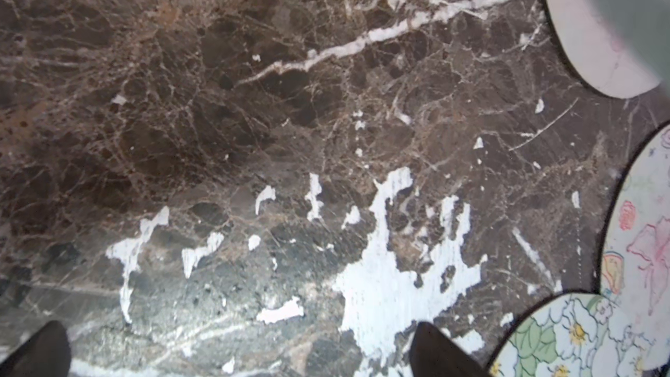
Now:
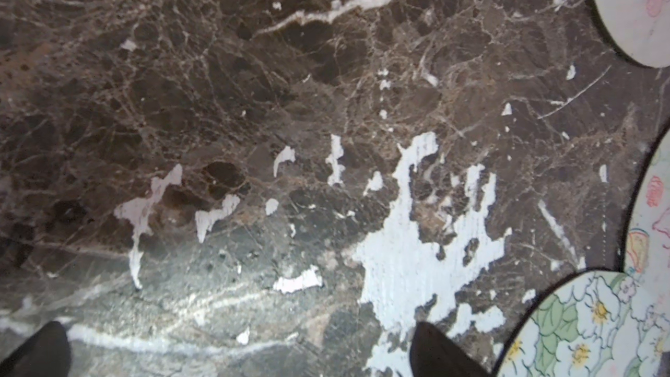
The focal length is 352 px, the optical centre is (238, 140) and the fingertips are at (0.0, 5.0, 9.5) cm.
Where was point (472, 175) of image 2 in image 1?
[447, 205]
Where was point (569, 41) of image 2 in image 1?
[536, 77]
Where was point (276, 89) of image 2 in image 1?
[257, 133]
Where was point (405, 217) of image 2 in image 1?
[383, 248]
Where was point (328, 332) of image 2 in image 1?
[310, 360]
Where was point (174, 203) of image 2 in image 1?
[162, 242]
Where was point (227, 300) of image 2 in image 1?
[213, 332]
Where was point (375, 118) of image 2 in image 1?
[351, 156]
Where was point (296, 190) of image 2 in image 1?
[277, 226]
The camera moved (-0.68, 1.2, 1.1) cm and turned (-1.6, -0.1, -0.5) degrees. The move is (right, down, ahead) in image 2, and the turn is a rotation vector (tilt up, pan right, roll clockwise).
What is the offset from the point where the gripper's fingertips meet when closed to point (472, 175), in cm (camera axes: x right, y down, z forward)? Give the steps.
Match in image 1: (447, 205)
Lens distortion: small
Corrected for the turn = (447, 205) rotated by (1.6, 0.1, 0.5) degrees = (446, 197)
Shift in x = 446 - 472 = -26 px
Pixels from centre = 446 - 238 = 208 px
Depth = (focal length * move right - pixels from centre * move ahead) / shift = (352 * (-0.68) - 208 * 1.1) / (-26) = (-239.36 - 228.8) / (-26) = -468.16 / (-26) = 18.0 cm
Right of the camera = (x - centre x) * depth / focal length = (472 - 238) * 18.0 / 352 = 12.0 cm
Down from the camera = (y - centre y) * depth / focal length = (175 - 140) * 18.0 / 352 = 1.8 cm
From the fingertips = (right, down, depth) - fingertips = (12.0, 1.8, 18.0) - (0.0, 5.0, 9.5) = (12.0, -3.2, 8.5) cm
If I closed now, would that point be between the fingertips? no
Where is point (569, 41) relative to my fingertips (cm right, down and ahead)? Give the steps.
Match in image 1: (536, 77)
Lens distortion: small
Corrected for the turn = (536, 77) rotated by (1.6, 0.1, 0.5) degrees = (539, 69)
Shift in x = 539 - 569 = -30 px
Pixels from centre = 539 - 238 = 301 px
Depth = (focal length * move right - pixels from centre * move ahead) / shift = (352 * (-0.68) - 301 * 1.1) / (-30) = (-239.36 - 331.1) / (-30) = -570.46 / (-30) = 19.0 cm
Right of the camera ≈ 18.0 cm
Down from the camera ≈ -5.0 cm
From the fingertips = (right, down, depth) - fingertips = (18.0, -5.0, 19.0) - (0.0, 5.0, 9.5) = (18.0, -10.0, 9.5) cm
If I closed now, would that point be between the fingertips? no
